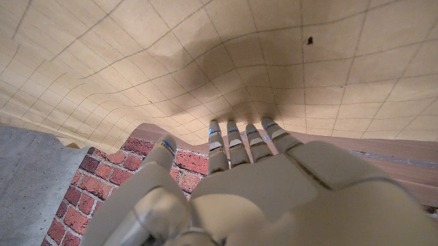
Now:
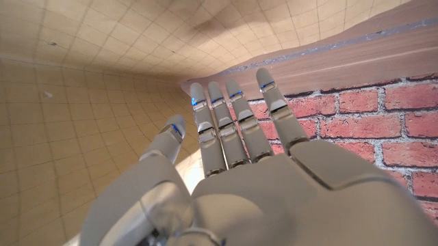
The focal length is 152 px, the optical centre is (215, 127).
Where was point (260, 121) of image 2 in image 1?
hidden
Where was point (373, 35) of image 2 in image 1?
[357, 150]
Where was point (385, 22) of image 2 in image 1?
[370, 144]
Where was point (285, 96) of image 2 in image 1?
hidden
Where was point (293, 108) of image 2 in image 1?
hidden
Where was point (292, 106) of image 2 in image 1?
hidden
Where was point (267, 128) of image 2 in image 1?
hidden
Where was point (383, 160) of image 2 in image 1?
out of view
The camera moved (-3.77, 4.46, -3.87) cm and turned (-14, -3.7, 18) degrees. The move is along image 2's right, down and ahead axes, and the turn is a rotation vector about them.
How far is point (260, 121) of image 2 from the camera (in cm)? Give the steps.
Same point in image 1: hidden, so can't triangulate
Estimated depth ≈ 56.1 cm
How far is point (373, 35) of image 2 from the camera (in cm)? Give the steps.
Same point in image 1: (357, 150)
Lens distortion: small, but non-square pixels can throw off triangulation
Estimated depth ≈ 22.6 cm
